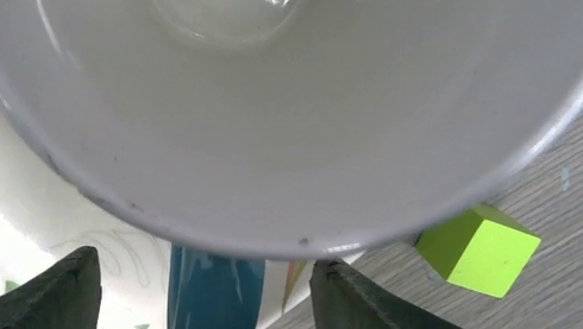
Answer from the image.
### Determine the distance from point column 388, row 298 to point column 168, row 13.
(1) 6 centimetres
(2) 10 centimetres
(2) 10 centimetres

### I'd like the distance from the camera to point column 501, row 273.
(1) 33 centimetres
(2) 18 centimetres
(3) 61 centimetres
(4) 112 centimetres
(2) 18 centimetres

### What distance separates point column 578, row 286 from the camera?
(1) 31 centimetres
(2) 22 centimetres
(2) 22 centimetres

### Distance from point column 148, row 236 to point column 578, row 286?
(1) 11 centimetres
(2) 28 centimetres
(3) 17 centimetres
(3) 17 centimetres

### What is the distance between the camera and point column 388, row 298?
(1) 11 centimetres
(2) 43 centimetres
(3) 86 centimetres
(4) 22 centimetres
(1) 11 centimetres

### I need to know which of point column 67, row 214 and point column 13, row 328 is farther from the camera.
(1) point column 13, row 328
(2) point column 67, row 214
(2) point column 67, row 214

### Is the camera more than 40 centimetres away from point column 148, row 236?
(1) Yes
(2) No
(2) No

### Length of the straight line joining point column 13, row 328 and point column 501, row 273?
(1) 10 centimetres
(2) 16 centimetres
(2) 16 centimetres

